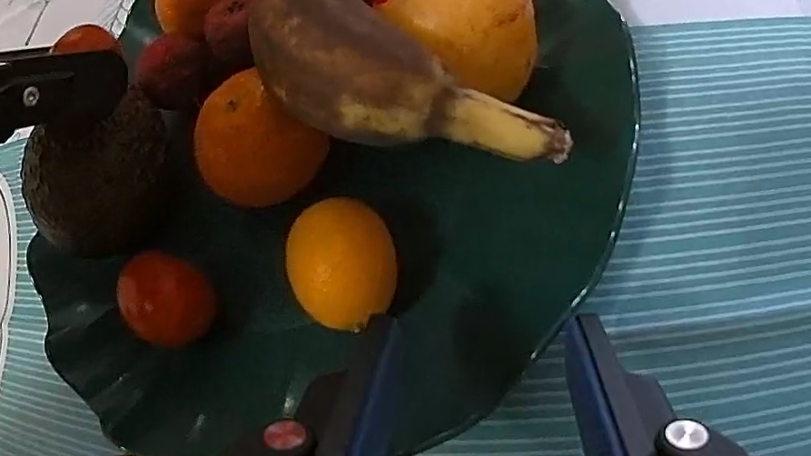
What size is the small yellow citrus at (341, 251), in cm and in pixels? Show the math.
Real size ≈ 3.6 cm
Opposite edges: (341, 197), (341, 330)
Size in pixels = 330 − 197 = 133 px
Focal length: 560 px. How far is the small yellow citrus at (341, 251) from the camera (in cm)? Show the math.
Distance from the camera = focal length × real size ÷ size in pixels = 560 × 3.6 ÷ 133 = 15.2 cm
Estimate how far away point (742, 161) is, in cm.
16.6
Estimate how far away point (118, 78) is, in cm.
14.2
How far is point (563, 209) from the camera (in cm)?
14.7
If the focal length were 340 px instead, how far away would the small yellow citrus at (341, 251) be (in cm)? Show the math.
Distance from the camera = focal length × real size ÷ size in pixels = 340 × 3.6 ÷ 133 = 9.2 cm
